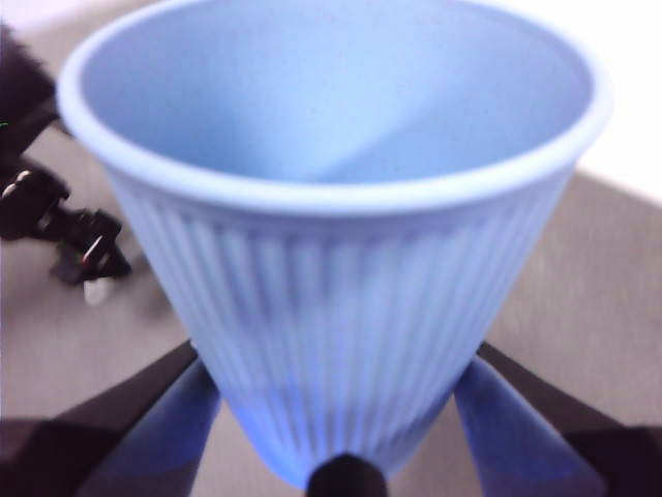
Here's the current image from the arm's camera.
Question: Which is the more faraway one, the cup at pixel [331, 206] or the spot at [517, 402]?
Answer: The spot at [517, 402] is farther.

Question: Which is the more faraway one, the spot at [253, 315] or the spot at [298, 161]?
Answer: The spot at [298, 161] is farther.

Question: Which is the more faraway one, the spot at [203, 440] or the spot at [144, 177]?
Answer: The spot at [203, 440] is farther.

